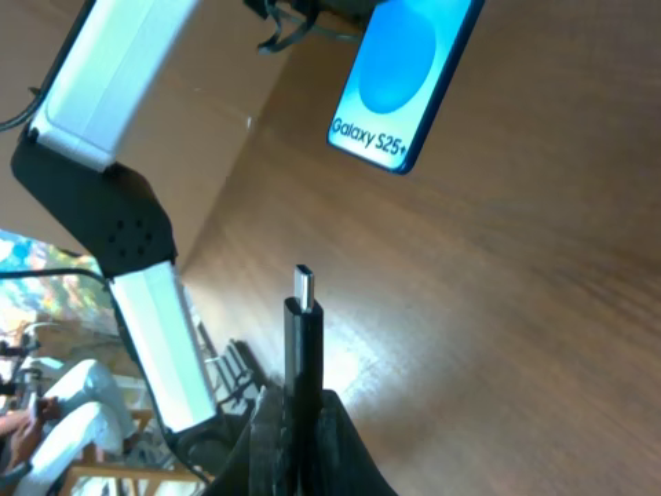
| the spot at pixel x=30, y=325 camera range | 235.9 cm. |
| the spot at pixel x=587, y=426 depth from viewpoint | 34.3 cm. |
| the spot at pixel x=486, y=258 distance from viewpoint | 45.0 cm. |
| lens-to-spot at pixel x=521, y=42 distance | 50.4 cm. |
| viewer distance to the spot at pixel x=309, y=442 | 8.5 cm. |
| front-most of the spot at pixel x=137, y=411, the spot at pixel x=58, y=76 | The spot at pixel x=58, y=76. |
